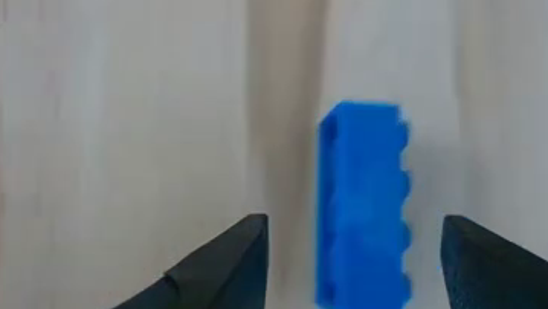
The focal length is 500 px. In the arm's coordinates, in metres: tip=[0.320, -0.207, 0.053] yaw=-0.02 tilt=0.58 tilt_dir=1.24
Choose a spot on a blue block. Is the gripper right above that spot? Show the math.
Blue block: at (362, 211)
Where the gripper would land: (326, 244)
Offset right in the picture ≈ 0.011 m
Offset up in the picture ≈ 0.009 m
Picture right, in the arm's axes = (cos(yaw), sin(yaw)) = (cos(-0.02), sin(-0.02)) = (1.000, -0.020)
Picture up, in the arm's axes = (-sin(yaw), cos(yaw)) = (0.020, 1.000)
Move = offset right × picture right + offset up × picture up = 0.011 × (1.000, -0.020) + 0.009 × (0.020, 1.000) = (0.011, 0.009) m
New position = tip + move = (0.320, -0.207) + (0.011, 0.009) = (0.331, -0.198) m
Length of the move = √(0.011² + 0.009²) = 0.014 m
Lined up (within 0.02 m)? 0.014 < 0.02, so yes
